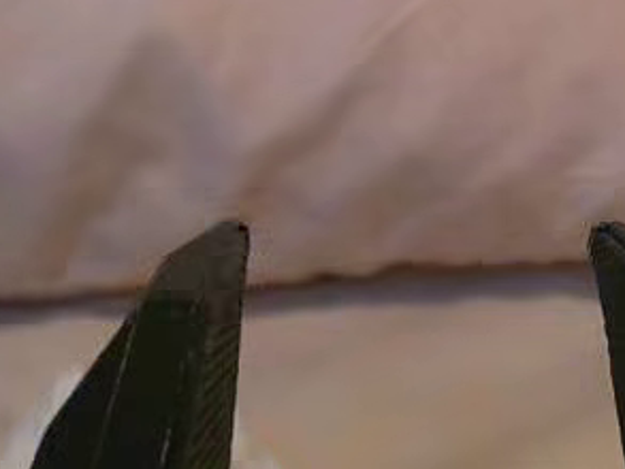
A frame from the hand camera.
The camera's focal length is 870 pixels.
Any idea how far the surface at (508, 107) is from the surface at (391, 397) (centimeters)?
8.0

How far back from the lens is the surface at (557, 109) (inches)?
8.7

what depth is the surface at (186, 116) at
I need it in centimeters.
19.9

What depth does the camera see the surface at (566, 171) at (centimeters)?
22.9

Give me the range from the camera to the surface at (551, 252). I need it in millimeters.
248

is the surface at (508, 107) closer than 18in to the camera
yes

